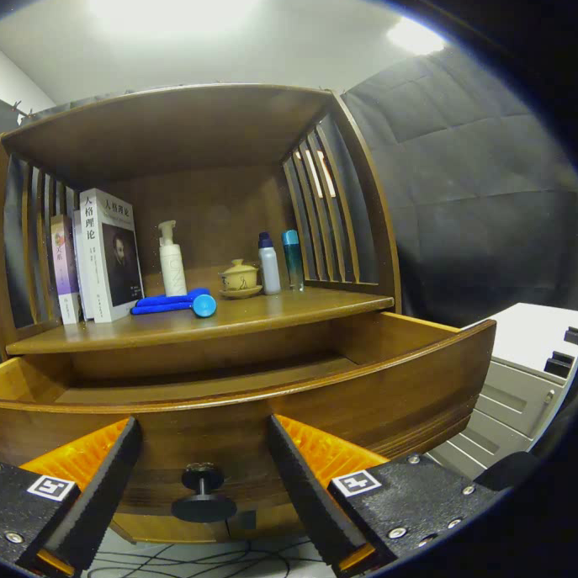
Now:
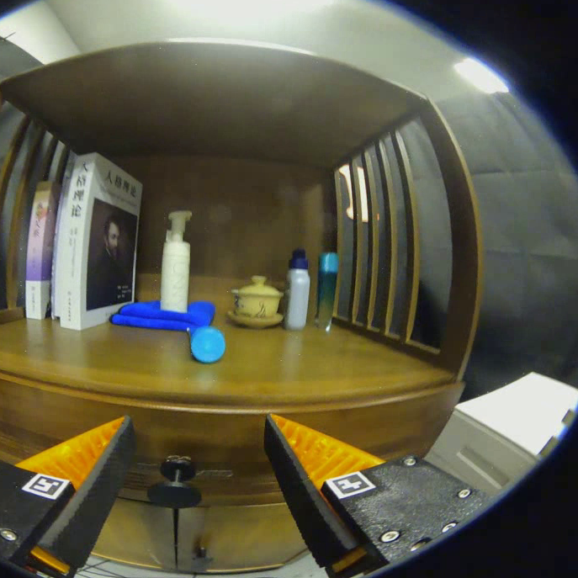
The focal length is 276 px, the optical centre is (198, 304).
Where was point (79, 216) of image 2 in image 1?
[94, 238]
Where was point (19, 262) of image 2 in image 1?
[50, 282]
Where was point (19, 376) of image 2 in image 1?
[86, 346]
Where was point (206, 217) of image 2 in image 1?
[188, 220]
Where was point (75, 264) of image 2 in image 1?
[98, 274]
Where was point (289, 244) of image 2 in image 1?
[258, 228]
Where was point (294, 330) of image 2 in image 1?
[272, 294]
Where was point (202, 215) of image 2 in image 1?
[184, 220]
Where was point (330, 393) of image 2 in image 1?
[289, 318]
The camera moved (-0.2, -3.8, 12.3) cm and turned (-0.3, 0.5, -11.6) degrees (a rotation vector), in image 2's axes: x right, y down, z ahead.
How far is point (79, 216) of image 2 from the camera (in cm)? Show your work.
In image 1: (94, 238)
Lens distortion: too large to triangulate
Depth by eye ≈ 30.3 cm
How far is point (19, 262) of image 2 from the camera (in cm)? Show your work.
In image 1: (50, 282)
Lens distortion: too large to triangulate
Depth by eye ≈ 33.4 cm
